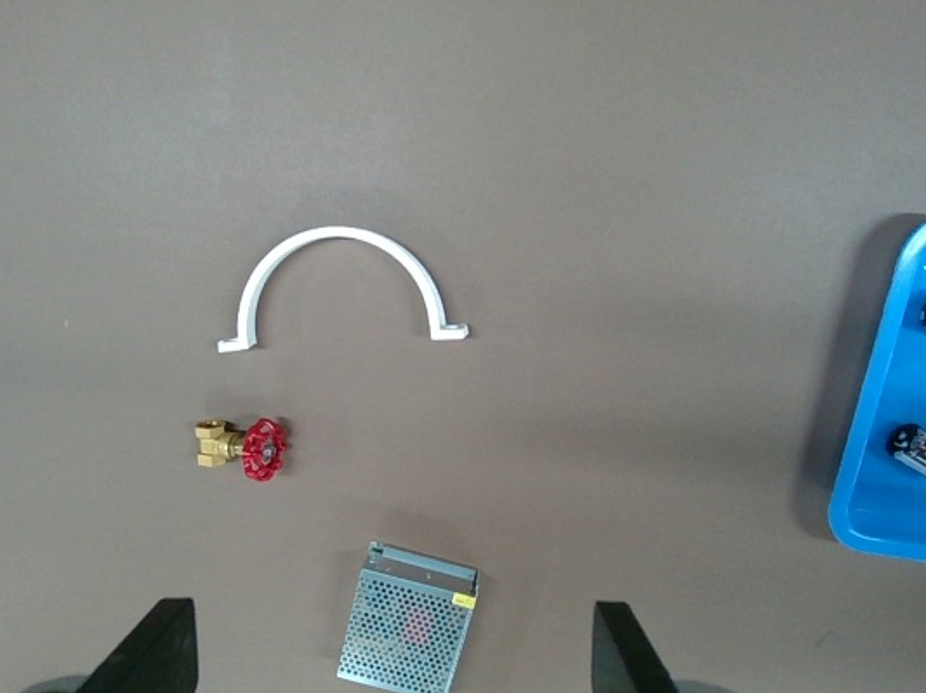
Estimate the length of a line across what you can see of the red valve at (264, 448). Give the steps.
Real size ≈ 5.1 cm
Edges: (260, 480), (268, 418)
Size in the image = √((268 - 260)² + (480 - 418)²) = 63 px
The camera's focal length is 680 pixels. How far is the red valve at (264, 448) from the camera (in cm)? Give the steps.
Distance from the camera = focal length × real size / size in the image = 680 × 5.1 / 63 = 55.0 cm
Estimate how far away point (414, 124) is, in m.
0.510
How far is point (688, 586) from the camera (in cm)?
57.6
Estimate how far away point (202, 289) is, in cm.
55.3
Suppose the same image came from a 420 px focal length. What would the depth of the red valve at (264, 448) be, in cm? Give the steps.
Distance from the camera = focal length × real size / size in the image = 420 × 5.1 / 63 = 34.0 cm
